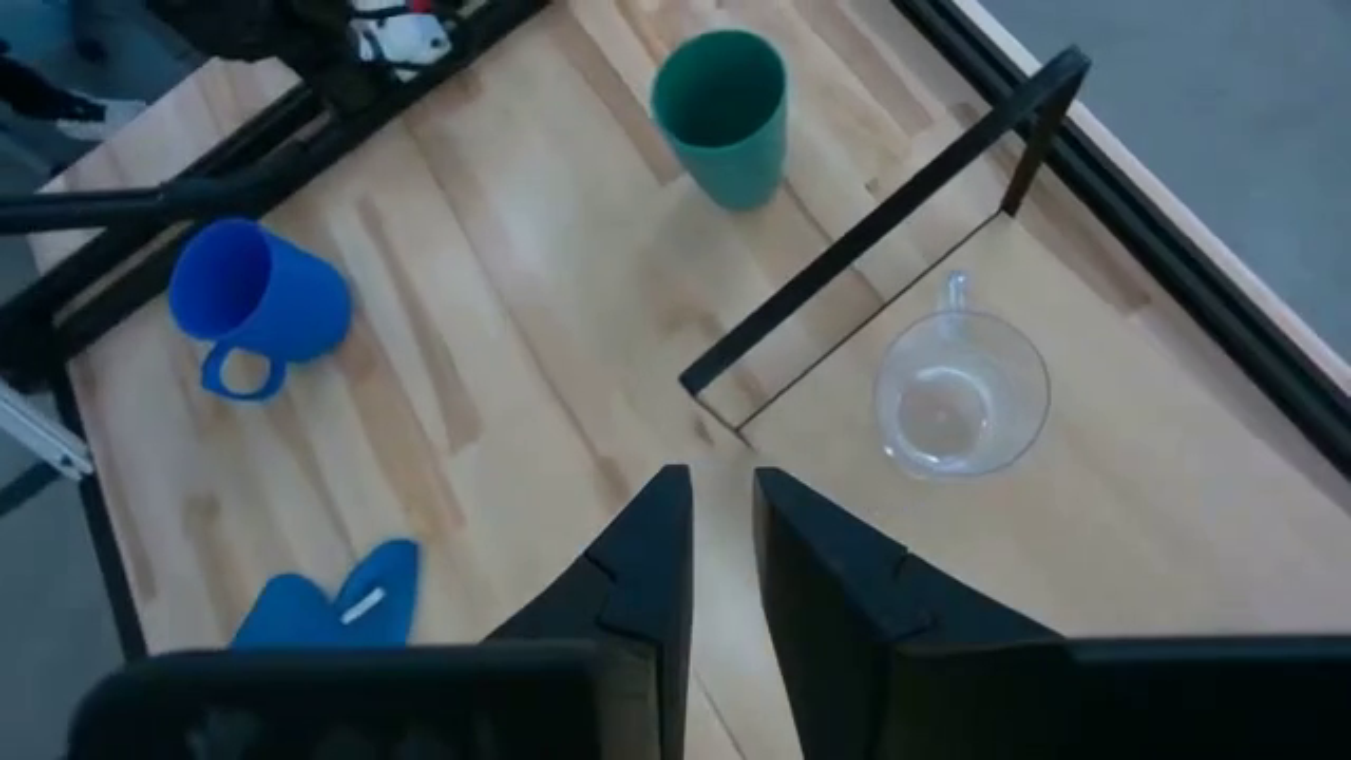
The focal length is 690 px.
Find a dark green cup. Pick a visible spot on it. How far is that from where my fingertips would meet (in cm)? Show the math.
Where the fingertips would meet: pixel (739, 494), depth: about 10.9 cm
Dark green cup: pixel (720, 117), depth: about 43.9 cm
Ahead = object depth - fingertip depth = 43.9 - 10.9 = 33.0 cm
Right of the fingertips: about 2.0 cm
Down from the fingertips: about -18.5 cm
Straight-line distance = sqrt(ahead^2 + right^2 + down^2) = sqrt(33.0^2 + 2.0^2 + (-18.5)^2) = 37.9 cm
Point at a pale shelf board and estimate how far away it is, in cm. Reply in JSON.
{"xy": [1183, 526], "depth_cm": 33.7}
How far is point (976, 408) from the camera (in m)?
0.365
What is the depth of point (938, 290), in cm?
39.2
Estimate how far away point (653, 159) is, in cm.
50.6
